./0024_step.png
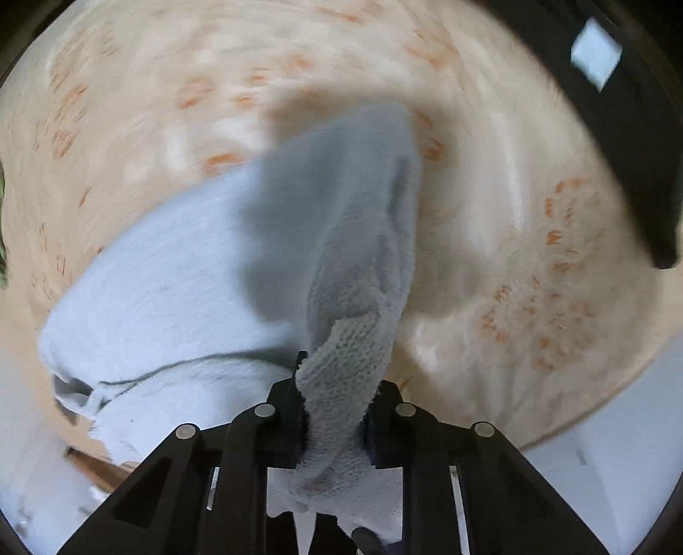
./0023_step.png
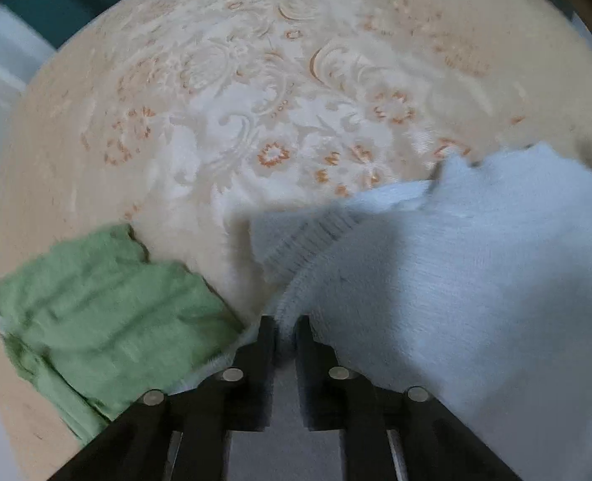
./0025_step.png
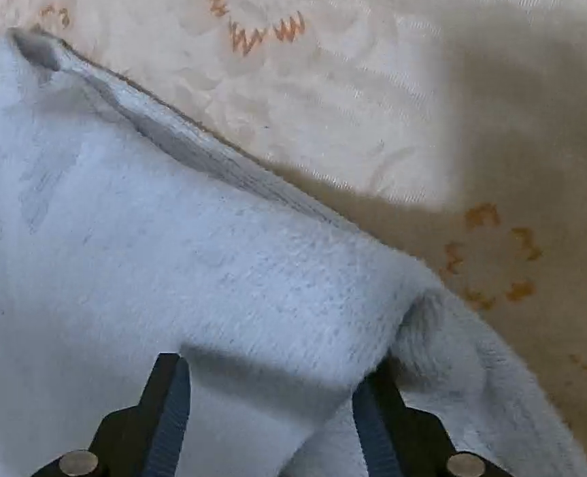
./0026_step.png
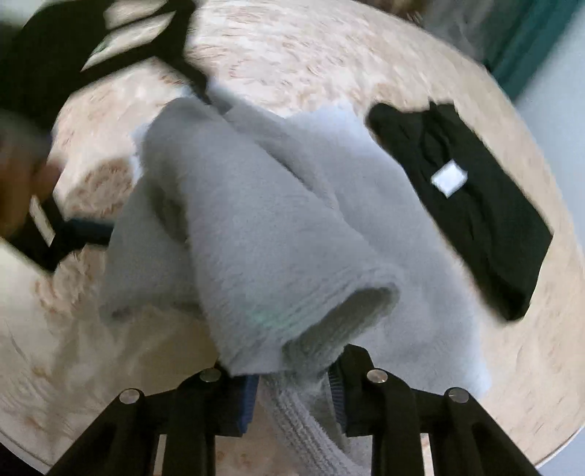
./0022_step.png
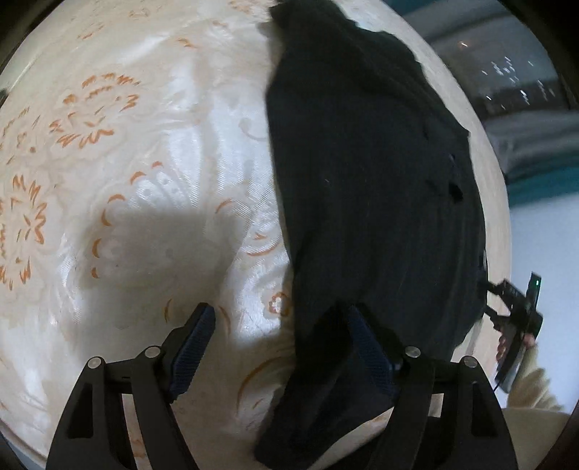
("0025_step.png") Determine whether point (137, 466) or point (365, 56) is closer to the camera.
Point (137, 466).

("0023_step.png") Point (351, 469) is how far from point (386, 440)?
Approximately 0.4 inches.

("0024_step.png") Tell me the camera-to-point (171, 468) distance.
Roughly 2.1 inches.

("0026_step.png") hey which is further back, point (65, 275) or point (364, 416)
Point (65, 275) is farther.

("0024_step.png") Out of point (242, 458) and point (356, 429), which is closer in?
Point (242, 458) is nearer.

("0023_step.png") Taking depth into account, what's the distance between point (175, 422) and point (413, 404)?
About 2.2 inches apart.

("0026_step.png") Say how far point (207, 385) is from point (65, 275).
Estimated: 8.2 inches.

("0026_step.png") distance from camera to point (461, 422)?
Looks like 1.8 inches.

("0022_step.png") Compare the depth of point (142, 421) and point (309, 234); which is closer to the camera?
The nearer one is point (142, 421).

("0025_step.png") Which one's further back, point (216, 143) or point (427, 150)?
Point (216, 143), I'd say.

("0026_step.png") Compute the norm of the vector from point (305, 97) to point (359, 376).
It's about 16.0 inches.

